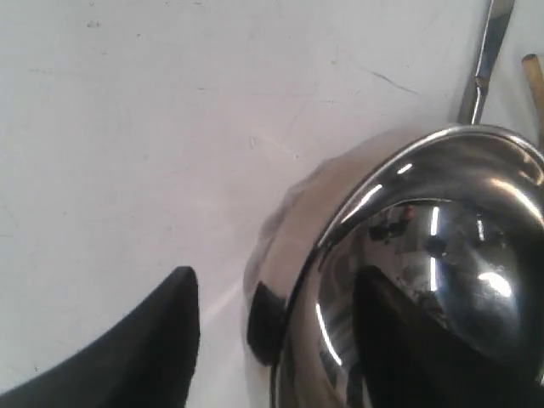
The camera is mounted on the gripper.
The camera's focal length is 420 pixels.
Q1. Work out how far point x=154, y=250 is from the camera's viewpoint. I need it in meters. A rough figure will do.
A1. 0.15 meters

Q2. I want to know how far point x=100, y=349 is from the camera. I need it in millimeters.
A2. 76 millimeters

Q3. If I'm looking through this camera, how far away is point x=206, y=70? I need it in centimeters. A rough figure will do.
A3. 14 centimeters

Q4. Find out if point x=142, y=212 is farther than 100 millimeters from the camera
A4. yes

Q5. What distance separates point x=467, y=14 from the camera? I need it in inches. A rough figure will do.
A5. 8 inches

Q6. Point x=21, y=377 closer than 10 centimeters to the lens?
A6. no

